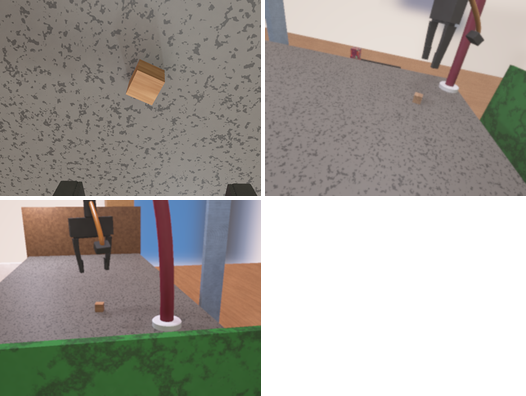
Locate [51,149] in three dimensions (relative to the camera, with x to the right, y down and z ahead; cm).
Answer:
(-10.6, 6.9, 32.0)

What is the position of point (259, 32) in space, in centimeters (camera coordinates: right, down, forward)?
(12.2, -6.2, 21.4)

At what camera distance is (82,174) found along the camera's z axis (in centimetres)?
34.0

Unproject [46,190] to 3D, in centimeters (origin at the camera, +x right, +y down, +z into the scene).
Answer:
(-13.0, 14.3, 36.7)

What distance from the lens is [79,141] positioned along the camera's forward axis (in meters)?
0.308

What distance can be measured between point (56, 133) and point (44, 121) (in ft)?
0.073

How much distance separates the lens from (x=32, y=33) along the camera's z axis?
241 millimetres

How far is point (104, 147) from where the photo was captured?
0.309 meters

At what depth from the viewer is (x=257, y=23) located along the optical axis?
8.26 inches

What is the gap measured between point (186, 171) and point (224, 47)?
177 mm

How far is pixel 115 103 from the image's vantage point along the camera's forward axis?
10.72 inches

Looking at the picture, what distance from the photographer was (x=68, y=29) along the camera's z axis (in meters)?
0.234

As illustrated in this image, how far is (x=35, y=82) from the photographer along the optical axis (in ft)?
0.885

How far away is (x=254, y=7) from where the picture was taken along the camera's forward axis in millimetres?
204

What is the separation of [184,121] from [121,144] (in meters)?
0.087
